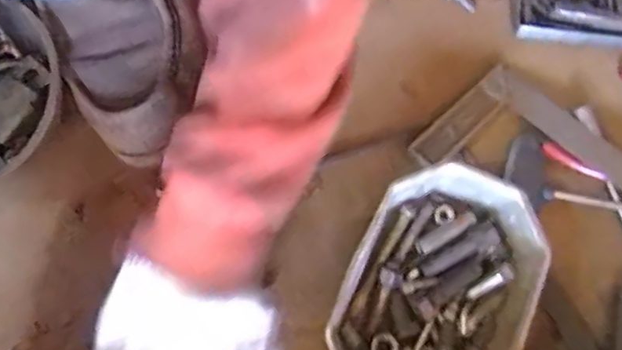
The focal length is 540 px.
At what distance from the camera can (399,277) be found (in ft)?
1.31

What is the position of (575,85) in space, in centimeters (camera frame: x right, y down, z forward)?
(23.2, -7.8, 46.0)

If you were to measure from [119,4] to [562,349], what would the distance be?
0.44 m

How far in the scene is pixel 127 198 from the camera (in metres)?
0.45

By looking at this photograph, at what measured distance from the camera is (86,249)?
44.2 cm

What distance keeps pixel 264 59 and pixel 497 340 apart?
0.26 metres

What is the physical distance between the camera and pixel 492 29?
480 mm

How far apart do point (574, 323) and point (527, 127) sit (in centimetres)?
16.1

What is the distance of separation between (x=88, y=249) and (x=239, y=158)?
0.699 feet

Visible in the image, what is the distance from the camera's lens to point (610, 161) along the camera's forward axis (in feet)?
1.40

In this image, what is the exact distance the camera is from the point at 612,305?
0.41 metres

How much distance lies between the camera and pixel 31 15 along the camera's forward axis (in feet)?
1.34

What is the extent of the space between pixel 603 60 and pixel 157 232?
0.41 meters

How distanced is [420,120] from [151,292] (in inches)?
10.49

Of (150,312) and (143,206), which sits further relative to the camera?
(143,206)

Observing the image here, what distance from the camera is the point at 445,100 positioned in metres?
0.47

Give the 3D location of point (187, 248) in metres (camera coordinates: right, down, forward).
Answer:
(-0.070, 0.042, 0.313)

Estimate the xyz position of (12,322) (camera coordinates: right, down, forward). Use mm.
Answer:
(-228, 113, 426)

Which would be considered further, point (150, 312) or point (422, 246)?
point (422, 246)

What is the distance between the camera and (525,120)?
0.45 metres
